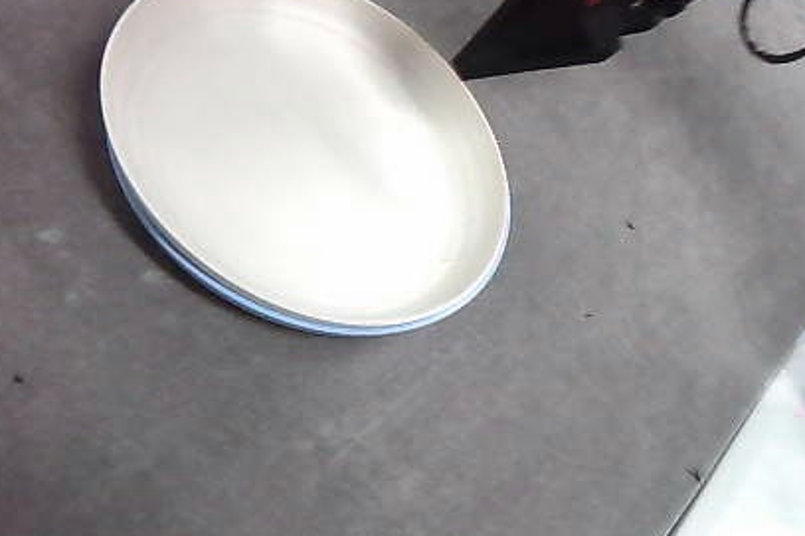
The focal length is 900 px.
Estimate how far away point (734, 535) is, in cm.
48.2
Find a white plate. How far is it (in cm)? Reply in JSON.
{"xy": [309, 137], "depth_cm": 46.6}
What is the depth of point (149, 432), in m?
0.370
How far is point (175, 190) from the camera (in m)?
0.413
